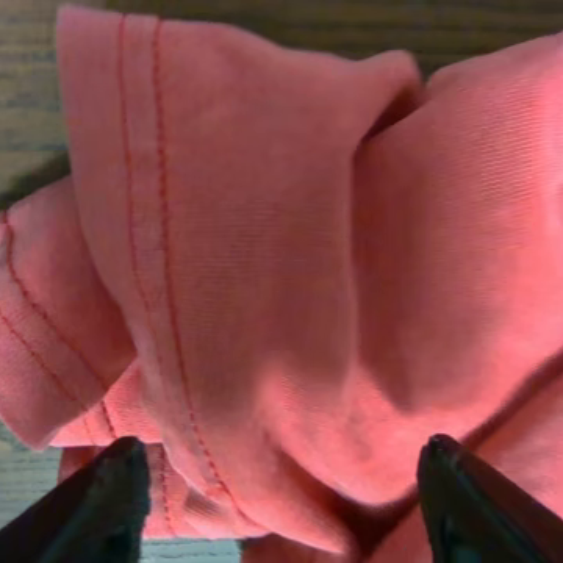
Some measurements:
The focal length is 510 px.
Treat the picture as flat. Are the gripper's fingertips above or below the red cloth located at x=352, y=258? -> Below
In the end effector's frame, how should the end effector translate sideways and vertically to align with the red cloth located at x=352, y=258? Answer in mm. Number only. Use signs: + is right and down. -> (14, -32)
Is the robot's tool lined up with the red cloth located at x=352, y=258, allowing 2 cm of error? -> No
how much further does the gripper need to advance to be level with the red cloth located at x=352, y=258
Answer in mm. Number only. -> 22
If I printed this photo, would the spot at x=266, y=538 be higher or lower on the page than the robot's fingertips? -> Lower
